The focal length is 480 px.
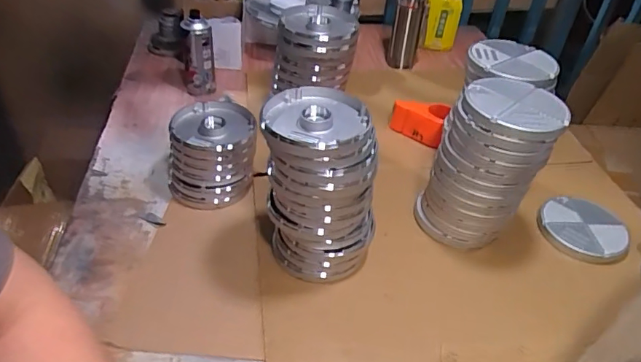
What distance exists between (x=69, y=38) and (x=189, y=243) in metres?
0.897

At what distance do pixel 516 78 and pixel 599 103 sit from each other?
1016 millimetres

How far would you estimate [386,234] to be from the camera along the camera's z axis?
776 millimetres

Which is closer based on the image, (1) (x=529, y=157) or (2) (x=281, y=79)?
(1) (x=529, y=157)

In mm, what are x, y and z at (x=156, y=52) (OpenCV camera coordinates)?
(-387, -301, 1142)

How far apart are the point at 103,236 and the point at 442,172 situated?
510 mm

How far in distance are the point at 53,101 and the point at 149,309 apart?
3.317ft

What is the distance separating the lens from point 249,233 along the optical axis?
743 millimetres

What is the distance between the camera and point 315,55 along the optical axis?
2.506 ft

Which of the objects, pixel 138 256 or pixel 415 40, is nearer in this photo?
pixel 138 256

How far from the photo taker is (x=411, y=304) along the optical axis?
659 millimetres

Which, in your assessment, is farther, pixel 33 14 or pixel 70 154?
pixel 70 154

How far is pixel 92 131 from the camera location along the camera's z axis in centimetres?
142.4

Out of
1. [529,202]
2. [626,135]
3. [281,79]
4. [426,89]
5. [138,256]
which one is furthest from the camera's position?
[626,135]

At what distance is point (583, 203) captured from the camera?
0.812 metres

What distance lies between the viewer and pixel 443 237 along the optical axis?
737mm

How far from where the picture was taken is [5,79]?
1.344 metres

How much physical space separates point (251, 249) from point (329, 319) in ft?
0.531

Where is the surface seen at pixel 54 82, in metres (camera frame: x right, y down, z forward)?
(-0.752, -0.277, 1.369)

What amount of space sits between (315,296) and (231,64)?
634 millimetres

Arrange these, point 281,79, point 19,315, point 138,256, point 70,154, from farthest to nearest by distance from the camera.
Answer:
point 70,154
point 281,79
point 138,256
point 19,315

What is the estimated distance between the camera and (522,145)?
613 millimetres

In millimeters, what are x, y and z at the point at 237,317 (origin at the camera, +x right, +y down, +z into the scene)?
(-107, 176, 623)
